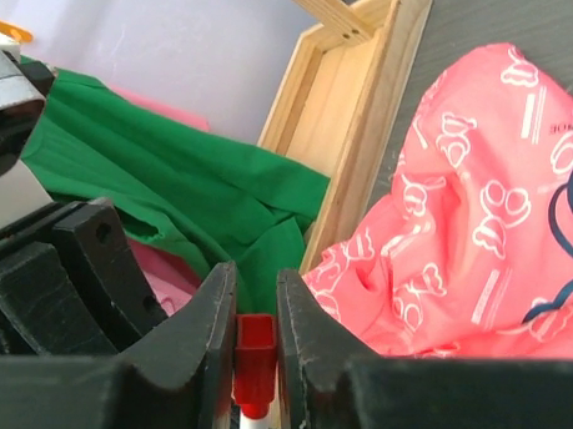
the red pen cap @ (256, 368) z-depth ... 128 millimeters
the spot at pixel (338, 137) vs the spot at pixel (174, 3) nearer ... the spot at pixel (338, 137)
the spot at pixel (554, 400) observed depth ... 33 millimeters
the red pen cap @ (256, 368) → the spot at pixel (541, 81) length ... 395 millimeters
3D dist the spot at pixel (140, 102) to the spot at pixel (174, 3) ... 175 millimeters
